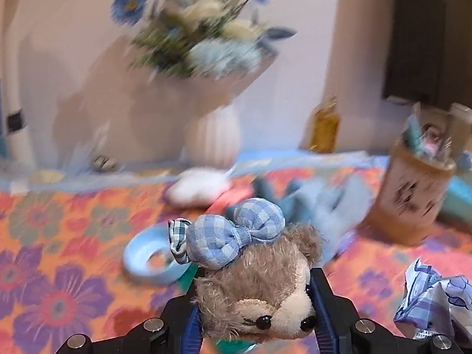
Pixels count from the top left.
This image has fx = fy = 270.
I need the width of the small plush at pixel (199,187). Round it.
8 centimetres
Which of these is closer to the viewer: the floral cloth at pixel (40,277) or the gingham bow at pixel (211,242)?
the gingham bow
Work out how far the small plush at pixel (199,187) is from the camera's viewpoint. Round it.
33 centimetres
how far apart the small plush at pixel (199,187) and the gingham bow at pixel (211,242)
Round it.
24 centimetres
